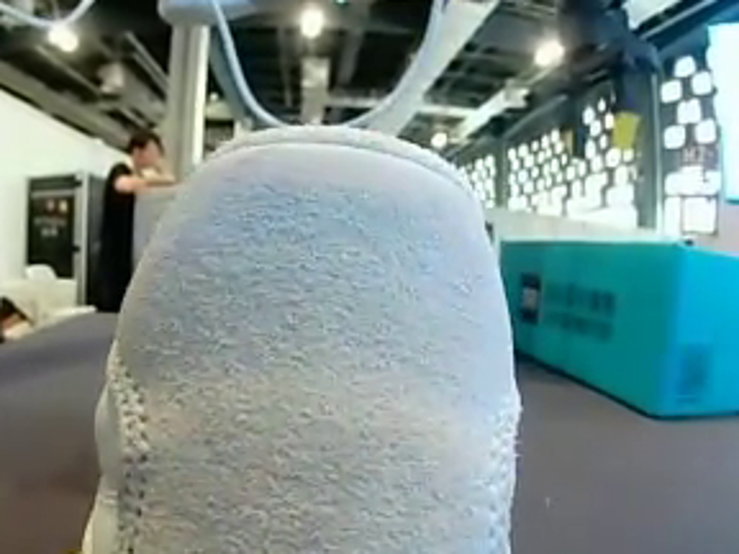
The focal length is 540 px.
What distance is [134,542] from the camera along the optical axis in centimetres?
5.4

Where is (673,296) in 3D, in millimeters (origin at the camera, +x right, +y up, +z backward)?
(244, -5, -386)

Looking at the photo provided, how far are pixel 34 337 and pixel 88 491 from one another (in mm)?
484

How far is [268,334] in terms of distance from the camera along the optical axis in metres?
0.06

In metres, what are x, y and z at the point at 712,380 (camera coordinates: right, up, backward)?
(0.300, -0.074, -0.395)

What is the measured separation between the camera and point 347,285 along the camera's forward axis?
6.3 centimetres

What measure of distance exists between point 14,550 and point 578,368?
19.70 inches

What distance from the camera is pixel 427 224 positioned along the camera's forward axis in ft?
0.22

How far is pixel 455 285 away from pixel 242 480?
35mm

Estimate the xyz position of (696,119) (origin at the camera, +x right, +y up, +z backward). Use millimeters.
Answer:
(3824, 1969, -5299)

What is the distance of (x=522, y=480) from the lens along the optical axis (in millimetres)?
263

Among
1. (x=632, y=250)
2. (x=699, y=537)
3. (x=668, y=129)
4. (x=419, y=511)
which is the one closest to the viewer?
(x=419, y=511)

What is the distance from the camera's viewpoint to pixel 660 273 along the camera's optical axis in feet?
1.31

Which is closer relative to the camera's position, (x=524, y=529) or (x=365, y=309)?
(x=365, y=309)

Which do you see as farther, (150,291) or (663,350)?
(663,350)

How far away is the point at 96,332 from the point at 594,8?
72.6cm

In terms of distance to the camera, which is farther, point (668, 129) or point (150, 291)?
point (668, 129)

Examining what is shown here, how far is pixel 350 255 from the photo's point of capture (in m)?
0.06

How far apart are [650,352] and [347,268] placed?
0.42m

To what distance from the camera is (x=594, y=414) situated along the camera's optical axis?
39.2 centimetres

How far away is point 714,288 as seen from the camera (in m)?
0.39

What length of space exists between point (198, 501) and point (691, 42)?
705.4 centimetres

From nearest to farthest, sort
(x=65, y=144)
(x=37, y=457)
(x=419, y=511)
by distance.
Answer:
(x=419, y=511), (x=37, y=457), (x=65, y=144)
